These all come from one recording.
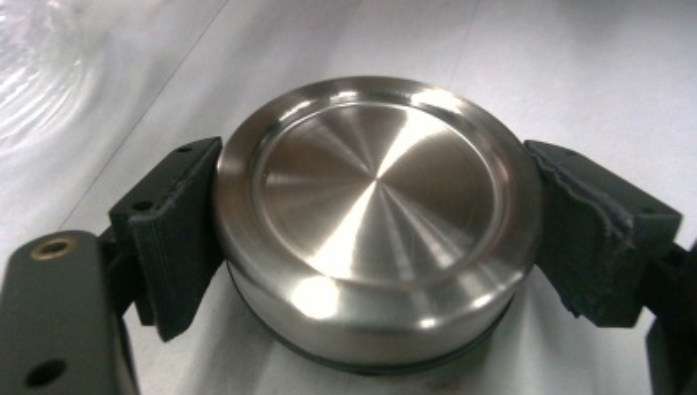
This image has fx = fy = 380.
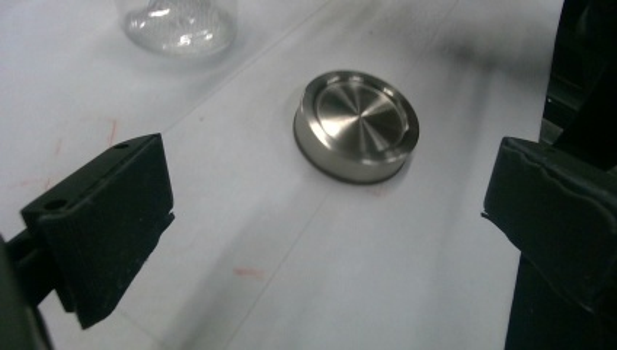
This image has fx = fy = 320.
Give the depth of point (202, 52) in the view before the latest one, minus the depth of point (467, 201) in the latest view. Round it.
-6 cm
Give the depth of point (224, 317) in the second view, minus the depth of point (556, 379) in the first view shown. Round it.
4 cm
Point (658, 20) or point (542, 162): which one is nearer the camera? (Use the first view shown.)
point (542, 162)
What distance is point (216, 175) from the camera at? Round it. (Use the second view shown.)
16 cm
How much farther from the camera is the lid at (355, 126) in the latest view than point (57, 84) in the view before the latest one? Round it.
5 cm
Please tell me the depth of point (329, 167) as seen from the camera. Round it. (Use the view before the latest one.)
9 cm
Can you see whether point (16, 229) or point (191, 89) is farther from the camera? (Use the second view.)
point (191, 89)
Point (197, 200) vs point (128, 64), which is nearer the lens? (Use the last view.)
point (197, 200)
